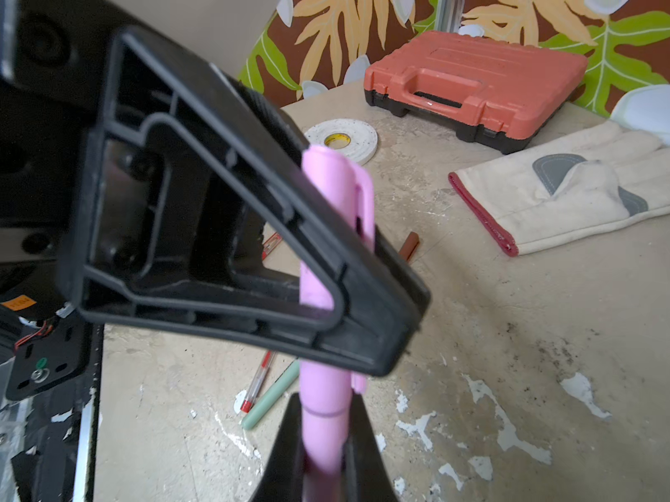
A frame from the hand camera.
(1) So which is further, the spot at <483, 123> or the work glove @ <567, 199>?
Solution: The spot at <483, 123>
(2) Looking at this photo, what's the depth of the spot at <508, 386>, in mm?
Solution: 237 mm
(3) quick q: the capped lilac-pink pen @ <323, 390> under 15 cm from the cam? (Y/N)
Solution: Y
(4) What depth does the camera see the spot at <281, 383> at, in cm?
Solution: 24.1 cm
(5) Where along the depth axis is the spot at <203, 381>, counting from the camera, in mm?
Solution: 254 mm
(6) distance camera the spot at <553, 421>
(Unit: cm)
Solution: 22.1 cm
